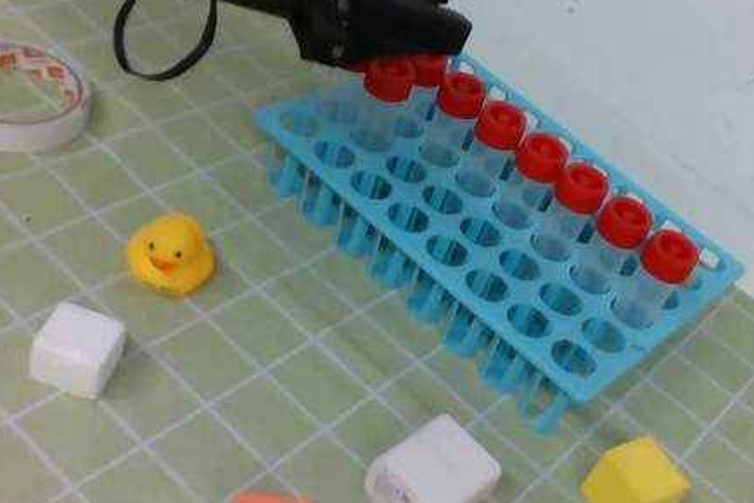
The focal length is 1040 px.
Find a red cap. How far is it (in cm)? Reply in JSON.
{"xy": [668, 258], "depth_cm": 57.4}
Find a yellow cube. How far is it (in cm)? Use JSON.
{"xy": [633, 486], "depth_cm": 54.2}
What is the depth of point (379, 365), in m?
0.600
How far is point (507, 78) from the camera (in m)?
0.840
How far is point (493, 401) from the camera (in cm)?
60.3
